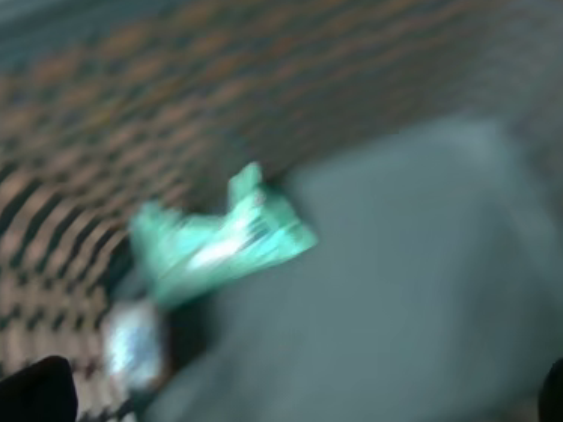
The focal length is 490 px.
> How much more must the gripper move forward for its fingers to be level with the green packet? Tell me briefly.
25.7 centimeters.
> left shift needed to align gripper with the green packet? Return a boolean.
true
